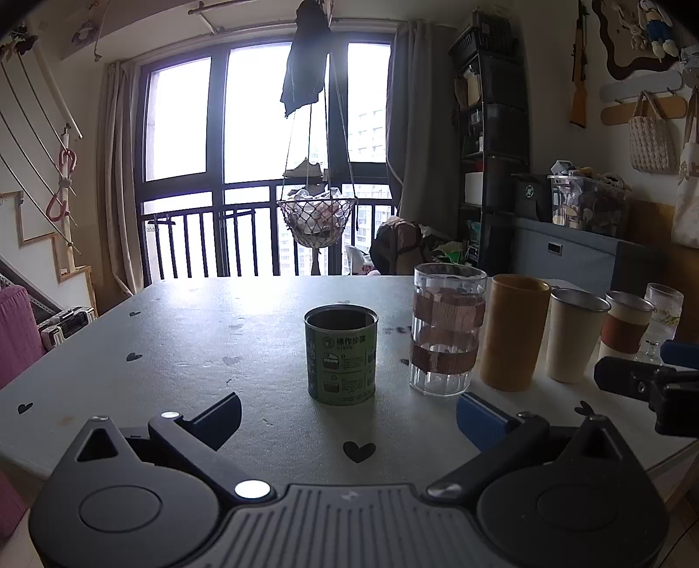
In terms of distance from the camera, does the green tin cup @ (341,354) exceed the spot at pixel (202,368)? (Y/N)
N
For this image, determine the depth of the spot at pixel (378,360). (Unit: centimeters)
Roughly 40.6 cm.
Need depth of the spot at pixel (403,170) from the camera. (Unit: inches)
About 73.2 in from the camera.
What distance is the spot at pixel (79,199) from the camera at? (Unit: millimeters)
That's 1615 mm.
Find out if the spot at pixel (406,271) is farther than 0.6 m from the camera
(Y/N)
Y
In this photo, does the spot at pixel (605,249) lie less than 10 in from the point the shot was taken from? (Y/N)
N
